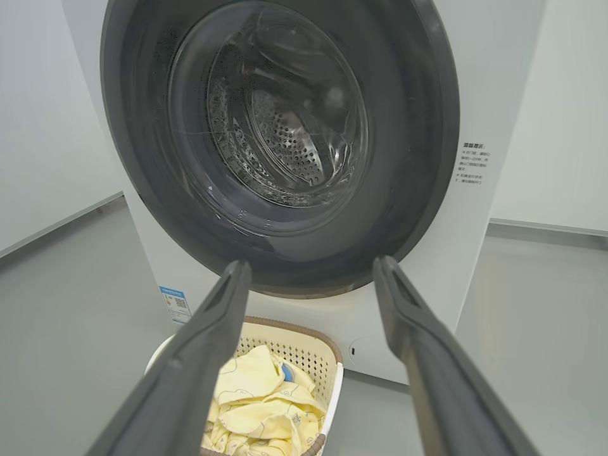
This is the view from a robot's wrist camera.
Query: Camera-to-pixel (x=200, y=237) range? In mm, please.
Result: Roughly 506 mm.
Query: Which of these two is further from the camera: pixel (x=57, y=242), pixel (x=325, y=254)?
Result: Looks like pixel (x=57, y=242).
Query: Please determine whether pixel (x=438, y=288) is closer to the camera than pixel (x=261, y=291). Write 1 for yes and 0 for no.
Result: 1
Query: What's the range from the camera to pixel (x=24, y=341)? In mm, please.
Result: That's 713 mm.
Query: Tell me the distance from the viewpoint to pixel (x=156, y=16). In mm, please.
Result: It's 365 mm away.
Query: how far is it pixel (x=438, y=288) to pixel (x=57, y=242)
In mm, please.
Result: Around 1250 mm, point to point.
